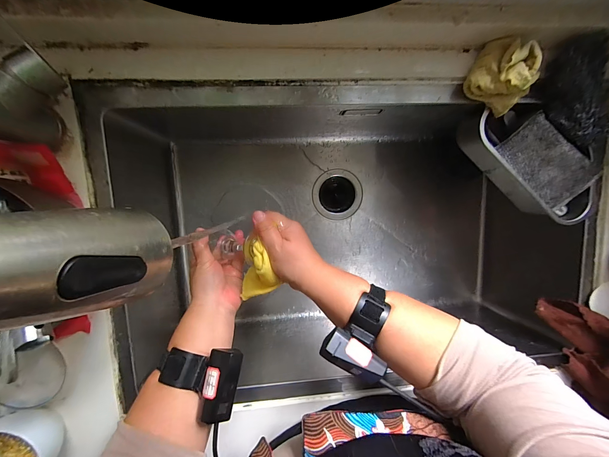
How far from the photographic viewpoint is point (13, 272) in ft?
0.277

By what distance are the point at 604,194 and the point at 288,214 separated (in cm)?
51.6

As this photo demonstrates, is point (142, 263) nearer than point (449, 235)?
Yes

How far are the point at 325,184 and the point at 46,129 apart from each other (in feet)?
1.543

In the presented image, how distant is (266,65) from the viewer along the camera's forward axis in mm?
338

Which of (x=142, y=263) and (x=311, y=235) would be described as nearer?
(x=142, y=263)

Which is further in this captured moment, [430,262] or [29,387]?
[430,262]

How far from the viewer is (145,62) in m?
0.331

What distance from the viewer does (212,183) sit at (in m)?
0.567

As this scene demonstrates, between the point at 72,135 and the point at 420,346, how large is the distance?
1.553 ft

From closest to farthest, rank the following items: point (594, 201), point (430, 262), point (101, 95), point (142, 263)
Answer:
point (142, 263) < point (101, 95) < point (594, 201) < point (430, 262)

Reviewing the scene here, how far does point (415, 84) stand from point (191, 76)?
0.293 metres

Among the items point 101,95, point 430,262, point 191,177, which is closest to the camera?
point 101,95

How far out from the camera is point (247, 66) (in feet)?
1.104

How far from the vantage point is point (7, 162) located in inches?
12.46

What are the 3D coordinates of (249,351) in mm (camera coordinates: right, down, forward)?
(-100, 224, 496)

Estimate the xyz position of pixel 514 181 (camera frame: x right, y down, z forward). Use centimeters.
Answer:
(31.4, -7.0, 40.6)

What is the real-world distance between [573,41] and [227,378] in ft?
1.892

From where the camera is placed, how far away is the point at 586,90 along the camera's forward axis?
353 mm

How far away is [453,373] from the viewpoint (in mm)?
276

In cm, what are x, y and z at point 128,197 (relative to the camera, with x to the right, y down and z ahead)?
(-26.8, -4.7, 41.3)

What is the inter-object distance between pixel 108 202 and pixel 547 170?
611 mm

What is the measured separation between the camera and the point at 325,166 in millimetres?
580
